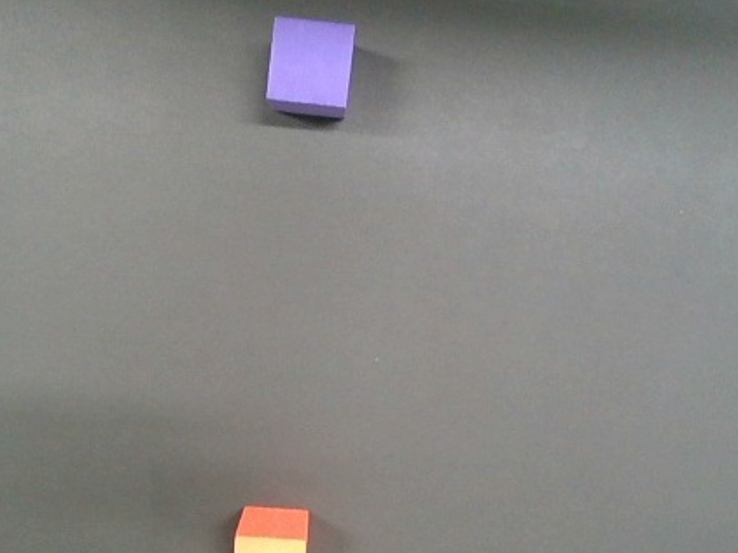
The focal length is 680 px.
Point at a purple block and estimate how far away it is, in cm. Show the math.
Location: (313, 51)
Opposite edges: (305, 115), (315, 21)
Span in the image = sqrt((315 - 305)**2 + (115 - 21)**2) = 95 px
Physical span ~ 6.7 cm
Depth = focal length * physical span / span in the image = 680 * 6.7 / 95 = 48.0 cm
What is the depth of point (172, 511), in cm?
63.4
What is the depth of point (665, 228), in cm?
57.4
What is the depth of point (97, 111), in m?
0.571
